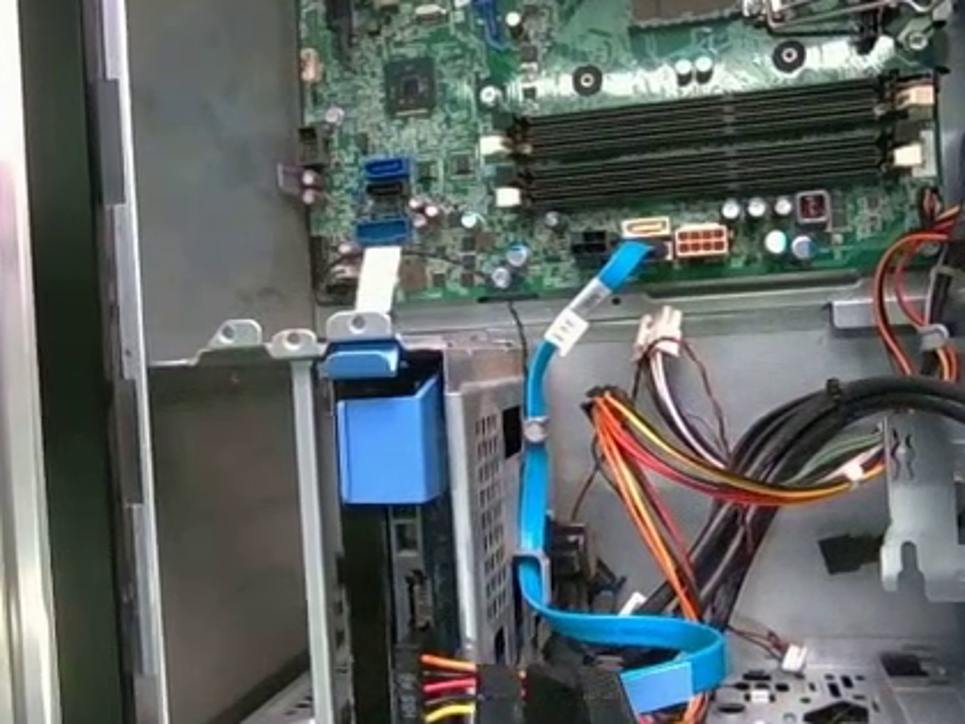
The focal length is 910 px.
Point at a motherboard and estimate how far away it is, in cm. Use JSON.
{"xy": [600, 19], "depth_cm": 35.0}
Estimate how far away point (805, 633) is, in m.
0.350
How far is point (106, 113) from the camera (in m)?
0.229
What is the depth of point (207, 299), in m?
0.311
